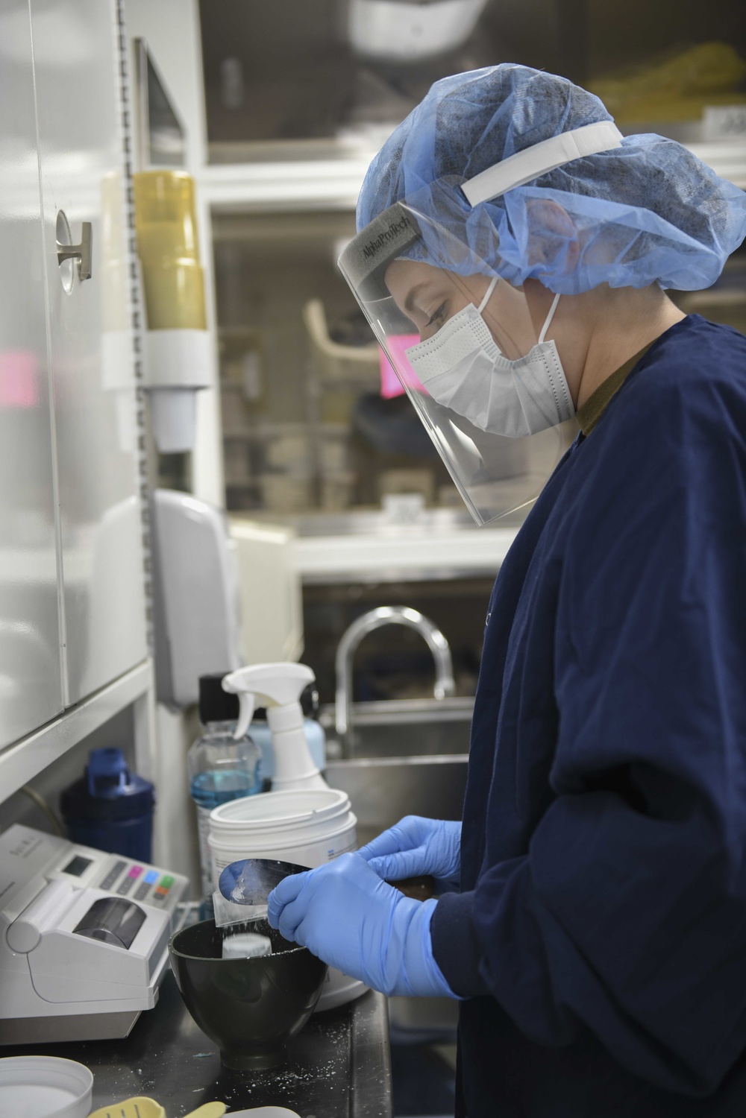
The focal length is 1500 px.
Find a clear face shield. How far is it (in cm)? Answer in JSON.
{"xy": [466, 357], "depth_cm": 106.0}
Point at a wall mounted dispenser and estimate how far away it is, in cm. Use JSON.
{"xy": [171, 304], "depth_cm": 151.4}
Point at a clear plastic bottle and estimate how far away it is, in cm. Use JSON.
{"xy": [218, 765], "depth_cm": 139.3}
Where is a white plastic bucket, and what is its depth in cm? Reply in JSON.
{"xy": [289, 842], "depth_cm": 114.6}
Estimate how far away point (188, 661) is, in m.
1.527
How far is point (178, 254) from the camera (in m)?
1.512
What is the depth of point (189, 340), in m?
1.518
